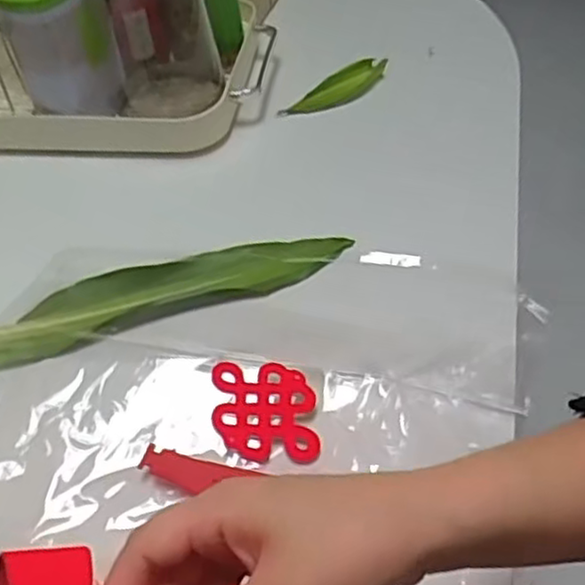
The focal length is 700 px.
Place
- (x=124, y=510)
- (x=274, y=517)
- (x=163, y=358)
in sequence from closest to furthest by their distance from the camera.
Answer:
(x=274, y=517) < (x=124, y=510) < (x=163, y=358)

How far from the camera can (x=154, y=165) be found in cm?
67.5

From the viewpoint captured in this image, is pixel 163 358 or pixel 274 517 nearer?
pixel 274 517

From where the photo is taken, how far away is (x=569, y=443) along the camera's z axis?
282mm

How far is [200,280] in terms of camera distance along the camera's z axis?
52.1cm

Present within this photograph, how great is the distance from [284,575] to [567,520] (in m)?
0.108

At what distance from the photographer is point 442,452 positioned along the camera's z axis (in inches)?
16.91

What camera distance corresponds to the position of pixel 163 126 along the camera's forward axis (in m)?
0.630

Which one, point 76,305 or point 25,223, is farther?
point 25,223

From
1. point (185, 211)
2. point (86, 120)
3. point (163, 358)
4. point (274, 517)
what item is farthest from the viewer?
point (185, 211)

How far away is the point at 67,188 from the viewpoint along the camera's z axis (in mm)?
717

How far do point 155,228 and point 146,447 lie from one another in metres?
0.370

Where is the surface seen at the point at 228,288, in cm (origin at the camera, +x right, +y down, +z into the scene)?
(-4.7, -0.3, 52.1)

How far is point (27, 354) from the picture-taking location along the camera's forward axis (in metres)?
0.491

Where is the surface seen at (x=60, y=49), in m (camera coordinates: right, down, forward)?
(-0.197, -0.206, 0.590)

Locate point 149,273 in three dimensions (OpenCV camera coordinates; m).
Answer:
(-0.107, -0.014, 0.522)

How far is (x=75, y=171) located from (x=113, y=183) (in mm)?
39

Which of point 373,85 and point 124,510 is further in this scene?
point 373,85

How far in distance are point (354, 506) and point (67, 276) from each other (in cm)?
37.2

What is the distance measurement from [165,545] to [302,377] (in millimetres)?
213

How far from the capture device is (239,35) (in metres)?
0.699

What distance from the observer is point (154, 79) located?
0.683 m

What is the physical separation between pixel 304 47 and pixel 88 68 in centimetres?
23.1
